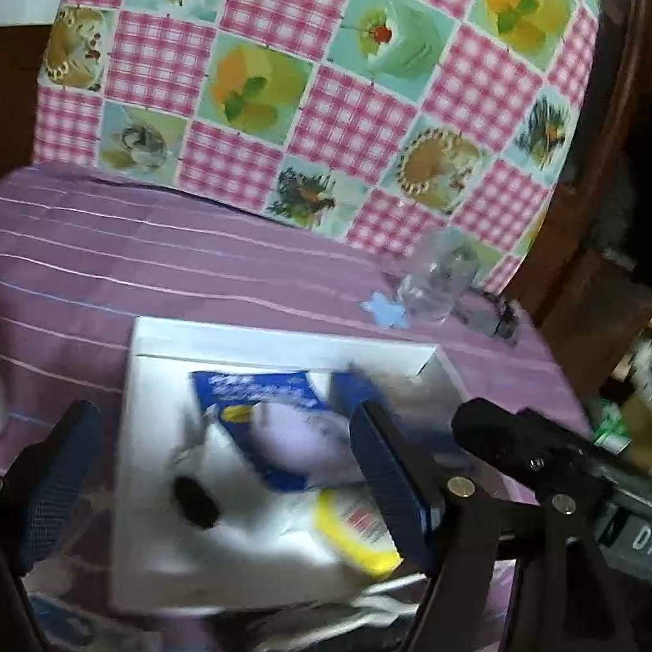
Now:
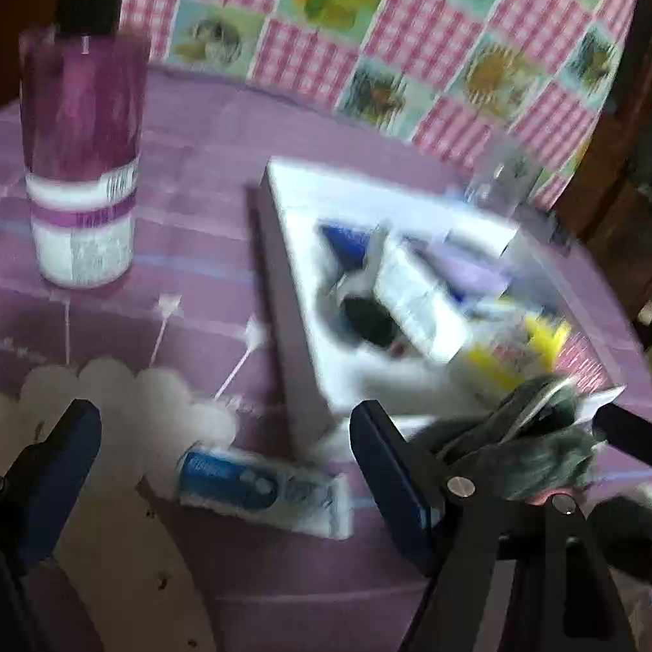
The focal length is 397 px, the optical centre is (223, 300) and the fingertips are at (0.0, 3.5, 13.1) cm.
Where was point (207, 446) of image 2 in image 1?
[45, 592]
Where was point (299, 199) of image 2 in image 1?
[172, 350]
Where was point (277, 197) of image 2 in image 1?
[134, 364]
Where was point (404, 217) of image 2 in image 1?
[295, 357]
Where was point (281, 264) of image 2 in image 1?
[120, 441]
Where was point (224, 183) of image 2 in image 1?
[115, 326]
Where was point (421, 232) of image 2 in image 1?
[317, 366]
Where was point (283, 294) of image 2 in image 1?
[118, 471]
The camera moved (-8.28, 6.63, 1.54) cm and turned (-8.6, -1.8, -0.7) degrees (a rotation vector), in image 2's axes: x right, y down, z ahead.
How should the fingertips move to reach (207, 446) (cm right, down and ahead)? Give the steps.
In image 1: (45, 592)
Lens distortion: too large to triangulate
Depth: about 15.7 cm
Right of the camera: about -0.7 cm
Down from the camera: about 6.1 cm
From the fingertips = (right, down, depth) - fingertips = (-0.7, 6.1, 15.7) - (0.0, 3.5, 13.1) = (-0.7, 2.6, 2.6) cm
Between the fingers? no
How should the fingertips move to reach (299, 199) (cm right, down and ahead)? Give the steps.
In image 1: (172, 350)
Lens distortion: small
With the camera's turn undone = (172, 350) rotated by (8.6, 1.8, 0.7) degrees = (185, 290)
Disparity in x = 185 - 299 = -114 px
Pixels from centre = 185 - 223 = -38 px
Depth = (focal length * move right - pixels from centre * move ahead) / disparity = (397 * (-8.28) - (-38) * 1.54) / (-114) = (-3287.16 - (-58.52)) / (-114) = -3228.64 / (-114) = 28.3 cm
Right of the camera: about 5.6 cm
Down from the camera: about -7.4 cm
From the fingertips = (right, down, depth) - fingertips = (5.6, -7.4, 28.3) - (0.0, 3.5, 13.1) = (5.6, -10.9, 15.2) cm
Between the fingers? no
